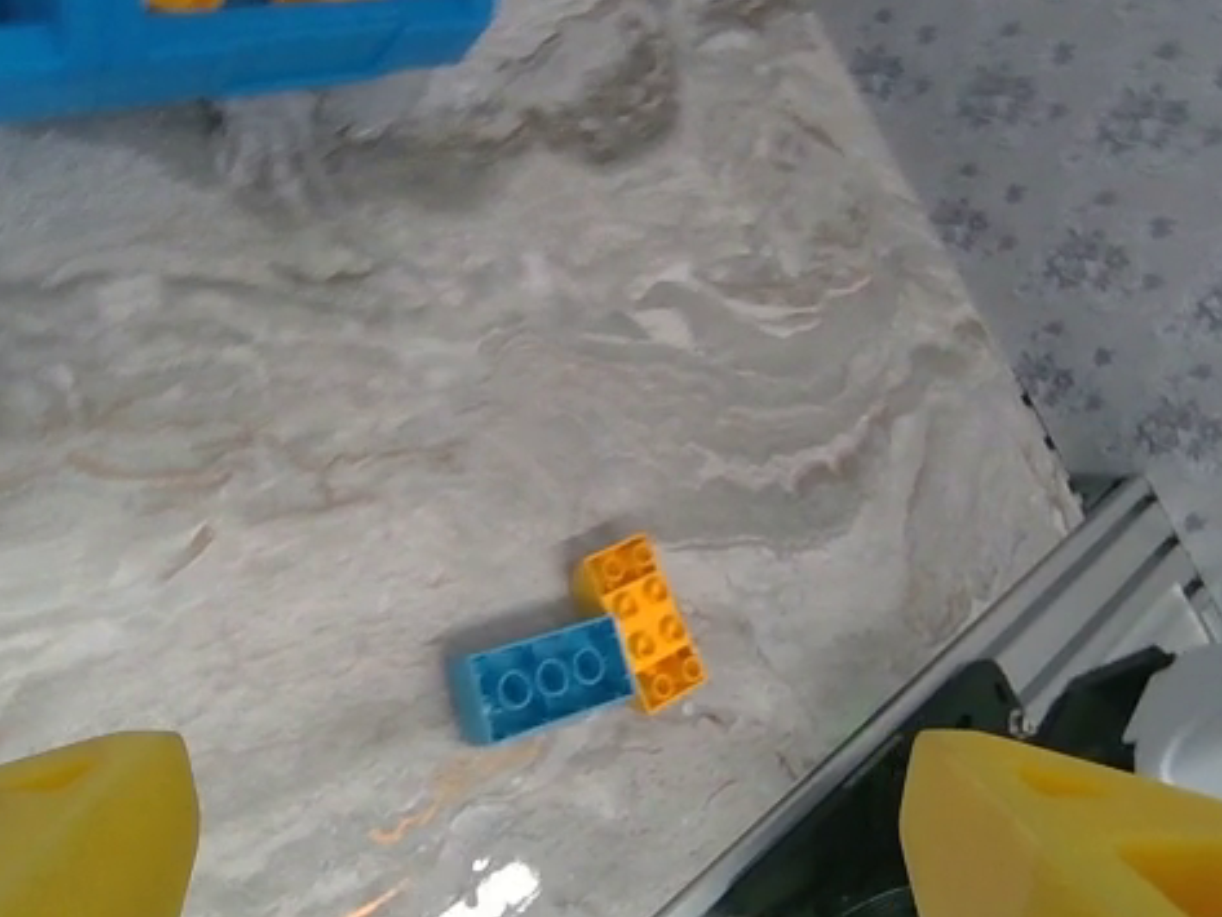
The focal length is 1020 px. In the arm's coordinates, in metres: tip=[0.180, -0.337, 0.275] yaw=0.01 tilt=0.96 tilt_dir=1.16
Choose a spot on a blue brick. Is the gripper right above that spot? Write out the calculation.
Blue brick: pixel (525, 688)
Spot straight below the gripper: (112, 821)
Error right in the image ≈ 0.127 m
Error up in the image ≈ 0.046 m
Image right, in the arm's axes = (cos(yaw), sin(yaw)) = (cos(0.01), sin(0.01)) = (1.000, 0.010)
Image up, in the arm's axes = (-sin(yaw), cos(yaw)) = (-0.010, 1.000)
Move = error right × image right + error up × image up = 0.127 × (1.000, 0.010) + 0.046 × (-0.010, 1.000) = (0.127, 0.047) m
Target = tip + move = (0.180, -0.337) + (0.127, 0.047) = (0.307, -0.290) m
Distance to move = √(0.127² + 0.047²) = 0.135 m
Lined up (within 0.02 m)? 0.135 ≥ 0.02, so no
